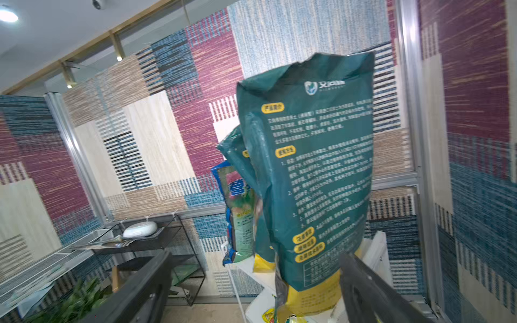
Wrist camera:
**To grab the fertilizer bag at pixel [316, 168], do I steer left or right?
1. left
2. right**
2. right

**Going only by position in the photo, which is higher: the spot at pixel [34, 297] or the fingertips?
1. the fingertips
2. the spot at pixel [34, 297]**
1. the fingertips

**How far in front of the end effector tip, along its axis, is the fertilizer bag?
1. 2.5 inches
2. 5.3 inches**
2. 5.3 inches

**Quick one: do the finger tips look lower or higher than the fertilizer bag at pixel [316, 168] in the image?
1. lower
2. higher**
1. lower

